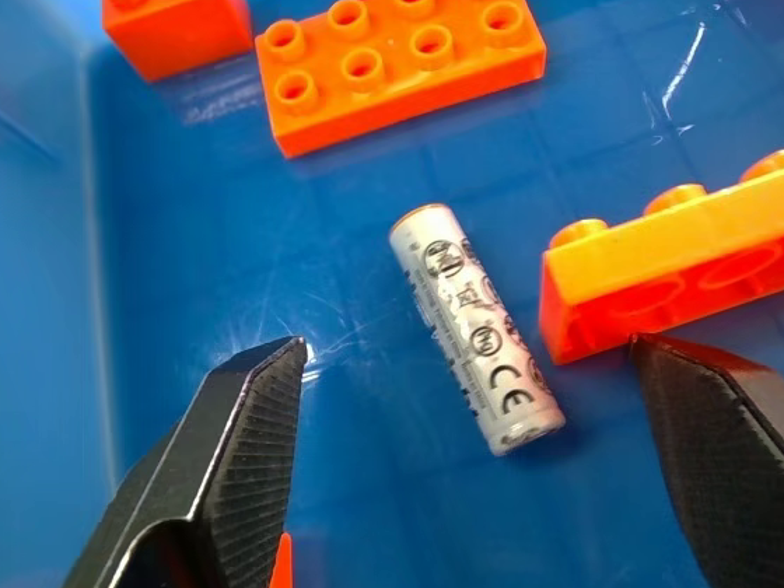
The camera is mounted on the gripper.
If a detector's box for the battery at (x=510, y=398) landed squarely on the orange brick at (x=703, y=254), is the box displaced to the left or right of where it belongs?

Right

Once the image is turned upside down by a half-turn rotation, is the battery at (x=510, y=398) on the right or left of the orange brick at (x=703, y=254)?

Right

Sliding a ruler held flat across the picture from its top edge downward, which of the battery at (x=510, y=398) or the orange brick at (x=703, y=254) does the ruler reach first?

The orange brick

